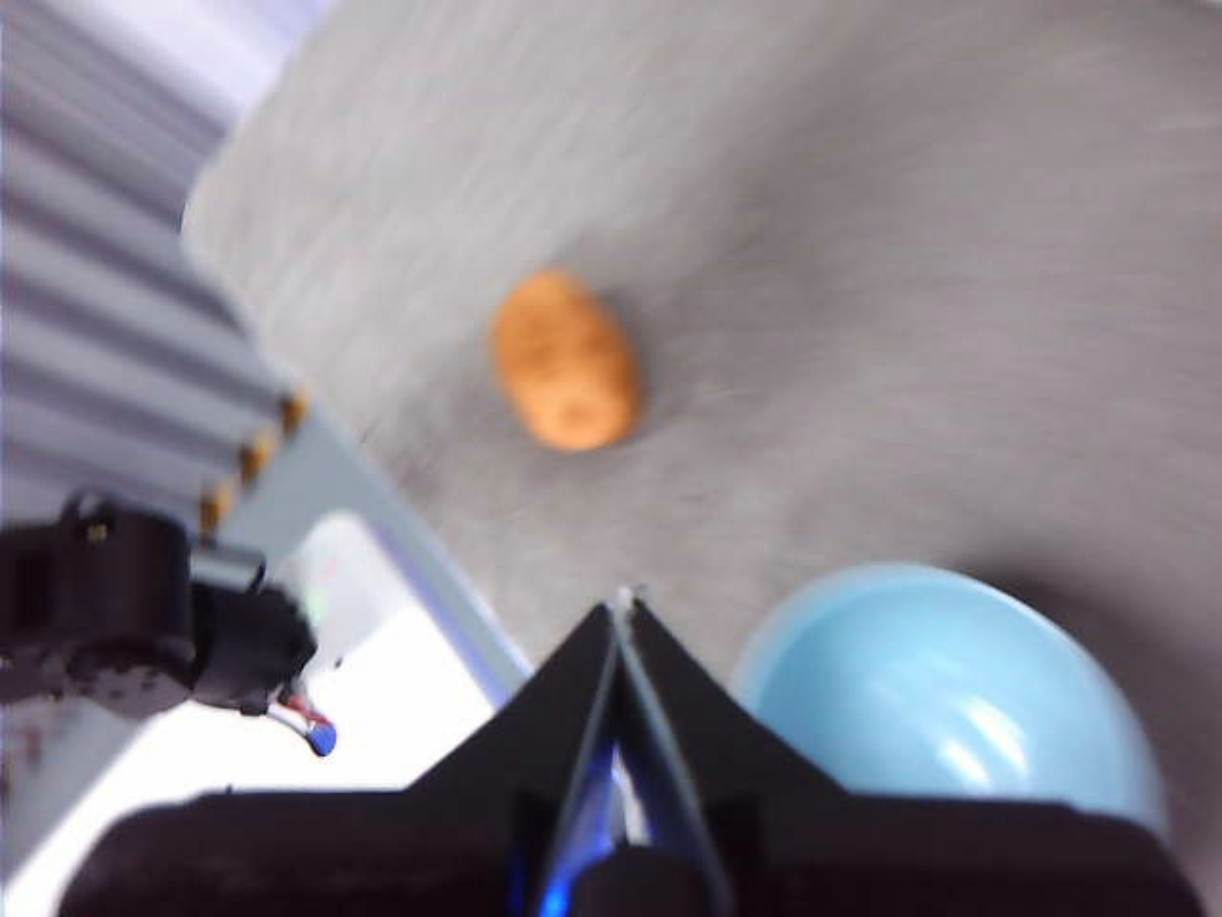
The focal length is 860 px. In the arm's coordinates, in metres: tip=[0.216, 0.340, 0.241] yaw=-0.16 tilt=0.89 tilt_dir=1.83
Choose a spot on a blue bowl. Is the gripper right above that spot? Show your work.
Blue bowl: at (913, 679)
Spot straight below the gripper: (892, 754)
Gap right in the picture ≈ 0.012 m
Gap up in the picture ≈ 0.024 m
Picture right, in the arm's axes = (cos(yaw), sin(yaw)) = (cos(-0.16), sin(-0.16)) = (0.987, -0.159)
Picture up, in the arm's axes = (-sin(yaw), cos(yaw)) = (0.159, 0.987)
Move = gap right × picture right + gap up × picture up = 0.012 × (0.987, -0.159) + 0.024 × (0.159, 0.987) = (0.016, 0.022) m
New position = tip + move = (0.216, 0.340) + (0.016, 0.022) = (0.232, 0.362) m
Distance to move = √(0.016² + 0.022²) = 0.027 m
Lined up (within 0.02 m)? 0.027 ≥ 0.02, so no
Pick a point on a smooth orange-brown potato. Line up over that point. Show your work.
Smooth orange-brown potato: at (566, 363)
Spot straight below the gripper: (892, 754)
Gap right in the picture ≈ -0.114 m
Gap up in the picture ≈ 0.164 m
Picture right, in the arm's axes = (cos(yaw), sin(yaw)) = (cos(-0.16), sin(-0.16)) = (0.987, -0.159)
Picture up, in the arm's axes = (-sin(yaw), cos(yaw)) = (0.159, 0.987)
Move = gap right × picture right + gap up × picture up = -0.114 × (0.987, -0.159) + 0.164 × (0.159, 0.987) = (-0.086, 0.180) m
New position = tip + move = (0.216, 0.340) + (-0.086, 0.180) = (0.130, 0.520) m
Distance to move = √((-0.086)² + 0.180²) = 0.199 m
Lined up already (within 0.02 m)? 0.199 ≥ 0.02, so no
